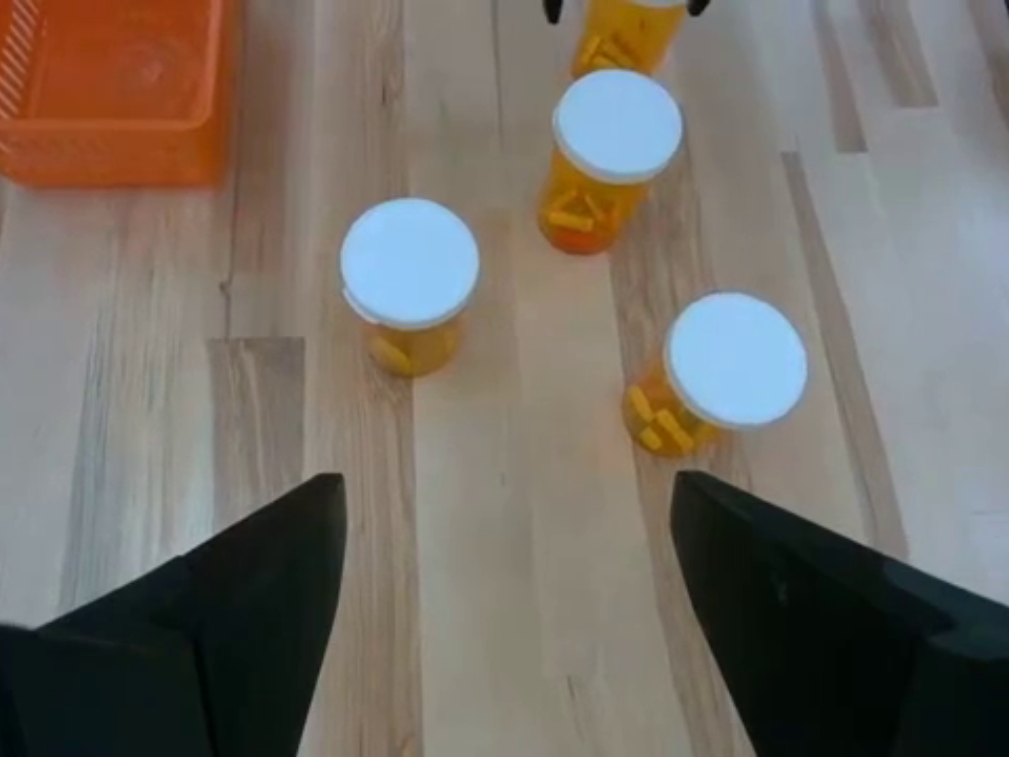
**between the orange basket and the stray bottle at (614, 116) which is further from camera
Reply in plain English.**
Between the stray bottle at (614, 116) and the orange basket, the one that lies farther from the camera is the orange basket.

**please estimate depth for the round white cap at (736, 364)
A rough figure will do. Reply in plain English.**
From the lens, the round white cap at (736, 364) is about 22 cm away.

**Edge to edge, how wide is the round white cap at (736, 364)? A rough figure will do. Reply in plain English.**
For the round white cap at (736, 364), the width is 4 cm.

